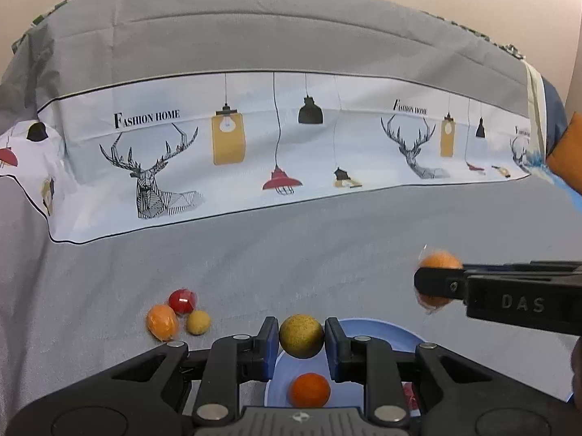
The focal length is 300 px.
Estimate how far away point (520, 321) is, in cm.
10.1
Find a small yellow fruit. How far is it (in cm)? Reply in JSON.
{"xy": [198, 323], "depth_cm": 31.0}
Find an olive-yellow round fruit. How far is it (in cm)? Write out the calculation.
Location: (302, 332)
Edge pixels: (301, 314), (301, 358)
Apparent span = 358 - 314 = 44 px
Physical span ≈ 2.2 cm
Distance from the camera = focal length * physical span / apparent span = 300 * 2.2 / 44 = 15.0 cm
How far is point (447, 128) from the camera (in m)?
0.745
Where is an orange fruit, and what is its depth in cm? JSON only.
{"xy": [311, 389], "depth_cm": 25.7}
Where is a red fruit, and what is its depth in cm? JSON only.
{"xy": [182, 301], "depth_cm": 32.4}
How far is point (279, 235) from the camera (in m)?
0.466
